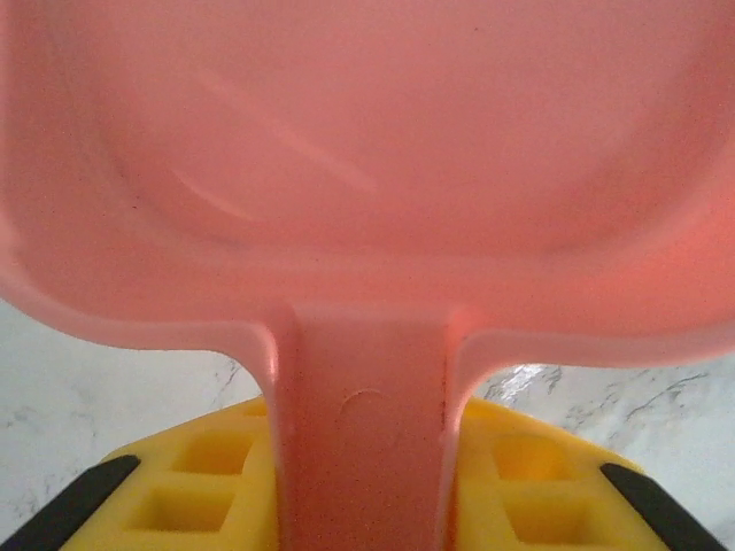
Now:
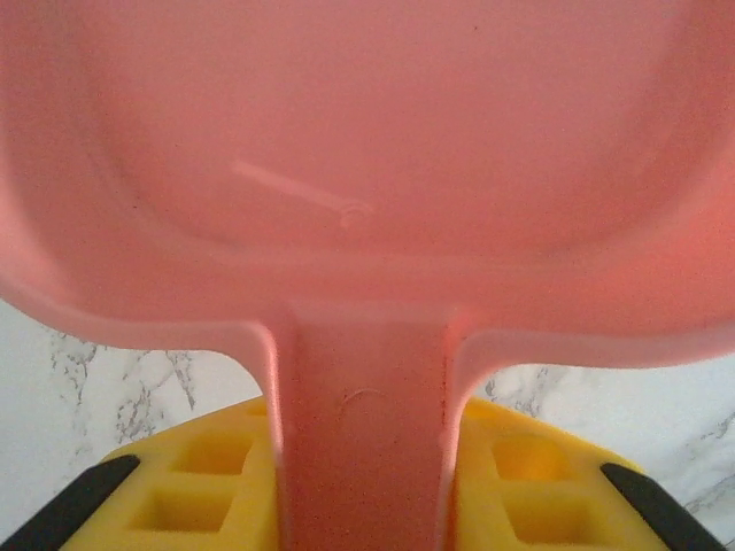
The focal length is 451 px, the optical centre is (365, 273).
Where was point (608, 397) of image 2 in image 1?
[663, 467]
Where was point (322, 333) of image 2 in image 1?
moved
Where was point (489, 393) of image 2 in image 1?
hidden
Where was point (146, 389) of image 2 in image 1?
hidden
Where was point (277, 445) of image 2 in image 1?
moved
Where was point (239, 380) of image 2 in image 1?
hidden
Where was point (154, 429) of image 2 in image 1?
hidden
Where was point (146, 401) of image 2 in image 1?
hidden
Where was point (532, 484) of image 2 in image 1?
on the gripper
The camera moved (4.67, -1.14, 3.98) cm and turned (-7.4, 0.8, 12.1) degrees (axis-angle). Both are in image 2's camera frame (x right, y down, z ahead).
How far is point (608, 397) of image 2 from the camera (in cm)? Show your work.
In image 1: (663, 467)
Lens distortion: small
Corrected for the turn = (663, 467) rotated by (7.4, -0.8, -12.1) degrees = (670, 338)
Parallax in x = 670 - 608 = 62 px
Pixels from centre = 670 - 365 = 305 px
Depth = (focal length * move right - pixels from centre * move ahead) / parallax = (451 * 4.67 - 305 * 3.98) / 62 = (2106.17 - 1213.9) / 62 = 892.27 / 62 = 14.4 cm
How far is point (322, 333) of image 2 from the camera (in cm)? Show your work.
In image 1: it moved, so can't triangulate
Depth by eye ≈ 6.6 cm
